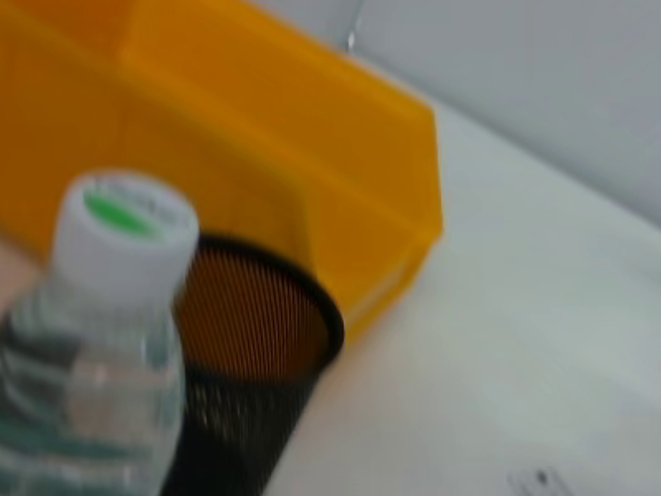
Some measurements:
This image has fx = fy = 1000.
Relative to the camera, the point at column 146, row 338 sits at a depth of 25 centimeters.
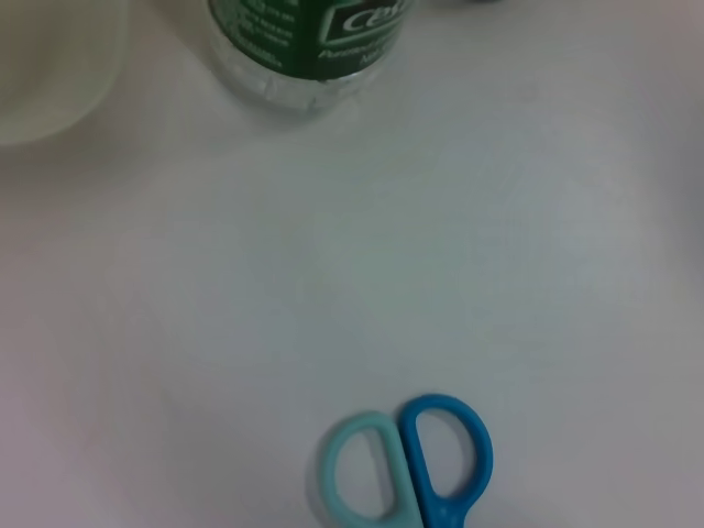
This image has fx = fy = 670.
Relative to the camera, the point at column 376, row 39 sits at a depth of 18 centimeters.
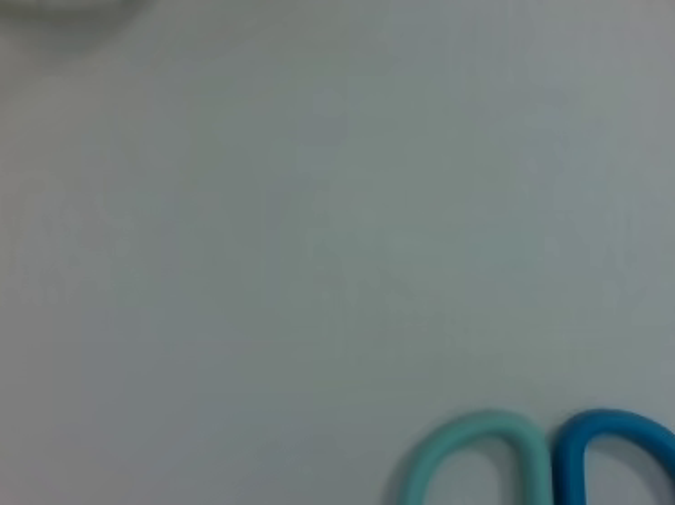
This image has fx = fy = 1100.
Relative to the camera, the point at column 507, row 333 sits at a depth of 20 centimeters.
